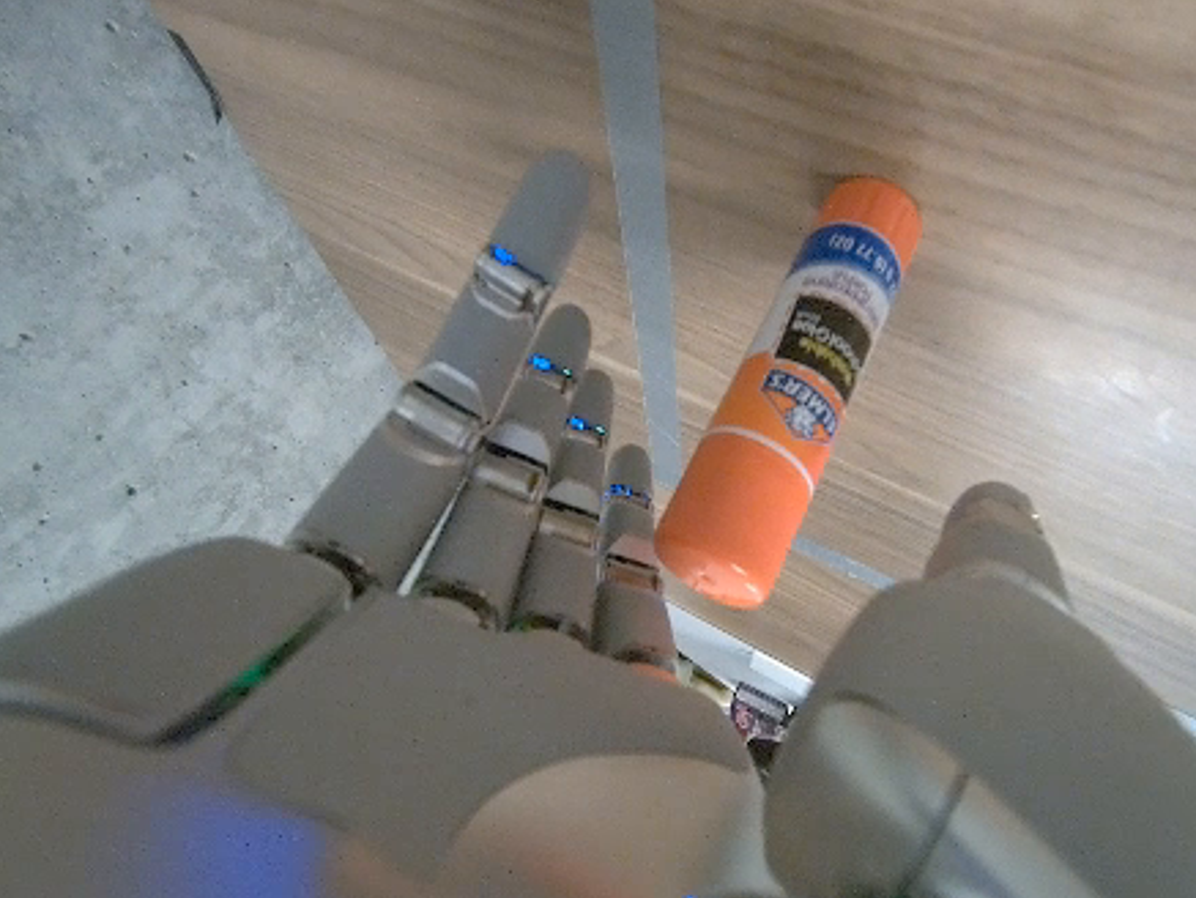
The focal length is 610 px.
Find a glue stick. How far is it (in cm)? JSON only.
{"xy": [797, 381], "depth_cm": 12.7}
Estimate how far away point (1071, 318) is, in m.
0.155
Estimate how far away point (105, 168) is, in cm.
24.9
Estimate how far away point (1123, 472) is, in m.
0.186
